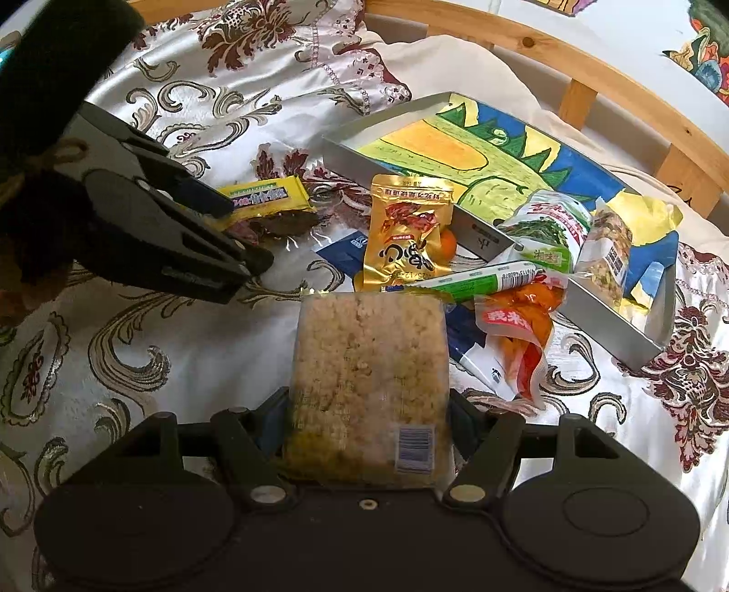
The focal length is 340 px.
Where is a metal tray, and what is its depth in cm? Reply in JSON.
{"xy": [634, 346], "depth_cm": 19.5}
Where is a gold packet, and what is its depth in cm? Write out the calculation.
Location: (411, 208)
Edge pixels: (369, 232), (439, 234)
Size in the image = sqrt((439 - 369)**2 + (234 - 232)**2) = 70 px
Real size ~ 4.9 cm
Distance from the camera = focal length * real size / size in the image = 340 * 4.9 / 70 = 23.8 cm
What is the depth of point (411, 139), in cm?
36.4
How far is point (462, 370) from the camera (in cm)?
19.2
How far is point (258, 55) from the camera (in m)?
0.35
